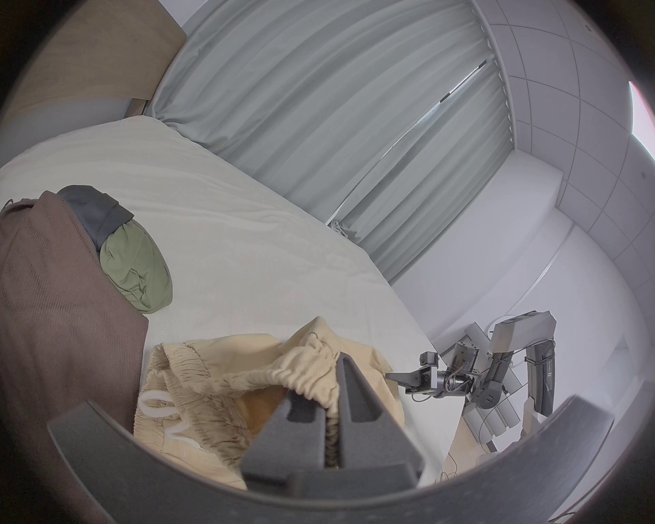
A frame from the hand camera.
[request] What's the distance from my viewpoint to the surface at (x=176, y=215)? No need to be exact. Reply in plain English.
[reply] About 12 inches from the camera.
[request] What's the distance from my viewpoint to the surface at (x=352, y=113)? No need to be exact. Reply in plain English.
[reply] About 35 inches from the camera.
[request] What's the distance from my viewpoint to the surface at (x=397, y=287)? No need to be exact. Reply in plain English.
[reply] About 87 inches from the camera.
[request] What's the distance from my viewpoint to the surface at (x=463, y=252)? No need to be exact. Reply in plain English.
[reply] About 72 inches from the camera.
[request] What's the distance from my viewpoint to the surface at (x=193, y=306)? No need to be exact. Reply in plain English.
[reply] About 9 inches from the camera.
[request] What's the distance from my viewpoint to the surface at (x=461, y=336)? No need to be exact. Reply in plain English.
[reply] About 73 inches from the camera.
